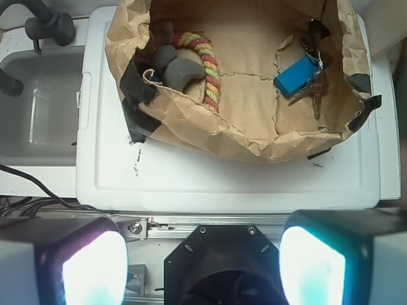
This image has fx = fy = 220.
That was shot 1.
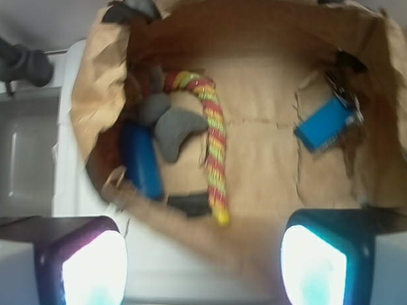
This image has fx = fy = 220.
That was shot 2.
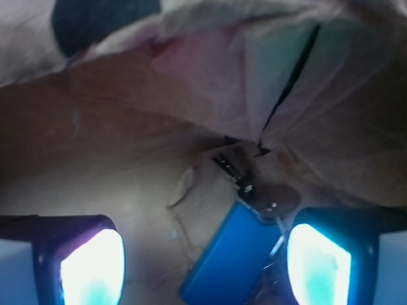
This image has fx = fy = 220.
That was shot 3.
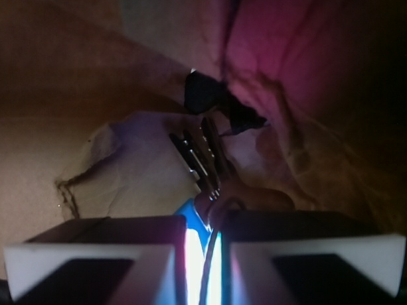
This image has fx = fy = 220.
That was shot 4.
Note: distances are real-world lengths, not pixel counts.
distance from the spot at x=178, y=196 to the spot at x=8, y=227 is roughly 60 millimeters
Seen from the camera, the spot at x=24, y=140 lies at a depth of 76 millimeters.
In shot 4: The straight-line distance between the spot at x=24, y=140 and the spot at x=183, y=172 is 62 millimeters.
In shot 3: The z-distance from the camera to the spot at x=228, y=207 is 134 millimeters.
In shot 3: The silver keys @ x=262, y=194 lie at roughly 124 millimeters from the camera.
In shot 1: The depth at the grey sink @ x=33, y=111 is 366 millimeters.
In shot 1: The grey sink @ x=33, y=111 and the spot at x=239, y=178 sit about 378 millimeters from each other.
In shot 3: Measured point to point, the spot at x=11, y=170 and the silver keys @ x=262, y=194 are 146 millimeters apart.
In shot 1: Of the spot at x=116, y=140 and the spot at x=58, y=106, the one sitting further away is the spot at x=58, y=106.
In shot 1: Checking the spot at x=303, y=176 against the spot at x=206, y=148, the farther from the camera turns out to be the spot at x=303, y=176.
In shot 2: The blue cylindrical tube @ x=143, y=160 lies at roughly 205 millimeters from the camera.
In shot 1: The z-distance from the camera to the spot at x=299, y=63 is 287 millimeters.
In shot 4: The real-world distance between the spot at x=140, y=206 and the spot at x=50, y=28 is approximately 75 millimeters.
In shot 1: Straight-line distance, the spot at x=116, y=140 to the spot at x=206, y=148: 153 millimeters.
